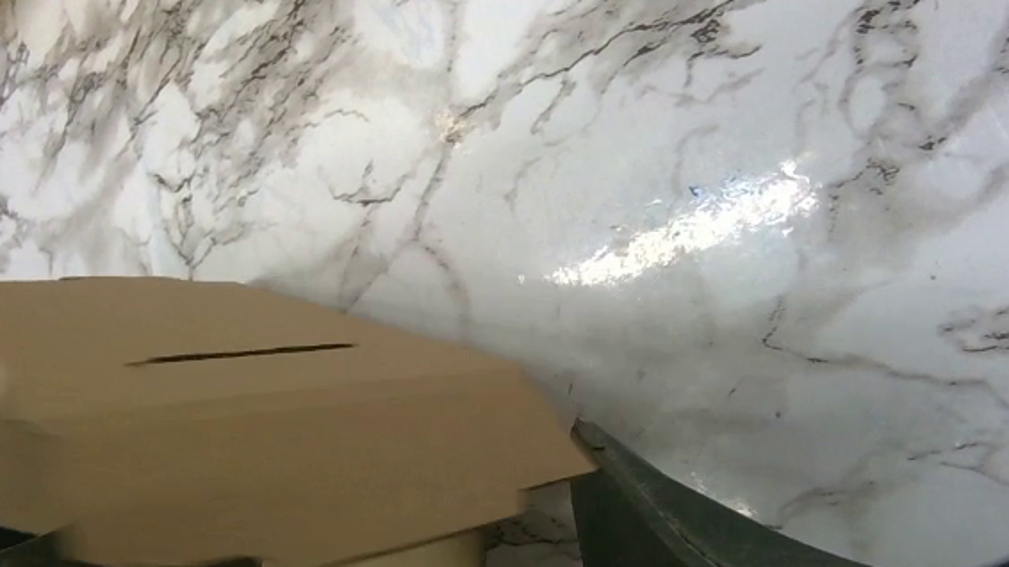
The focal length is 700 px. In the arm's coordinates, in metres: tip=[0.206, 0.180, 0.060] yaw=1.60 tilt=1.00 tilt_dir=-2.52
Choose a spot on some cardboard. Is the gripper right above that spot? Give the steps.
Cardboard: at (109, 448)
Spot straight below the gripper: (541, 409)
Gap right in the image ≈ 0.008 m, after correcting for the viewing angle (in raw pixels, the point is left of the landing spot)
Gap up in the image ≈ 0.014 m, after correcting for the viewing angle (in raw pixels, the point is below the landing spot)
Image right, in the arm's axes = (cos(yaw), sin(yaw)) = (cos(1.60), sin(1.60)) = (-0.029, 1.000)
Image up, in the arm's axes = (-sin(yaw), cos(yaw)) = (-1.000, -0.029)
Move = gap right × image right + gap up × image up = 0.008 × (-0.029, 1.000) + 0.014 × (-1.000, -0.029) = (-0.014, 0.008) m
Target = tip + move = (0.206, 0.180) + (-0.014, 0.008) = (0.192, 0.188) m
Distance to move = √((-0.014)² + 0.008²) = 0.016 m
Lined up (within 0.02 m)? 0.016 < 0.02, so yes
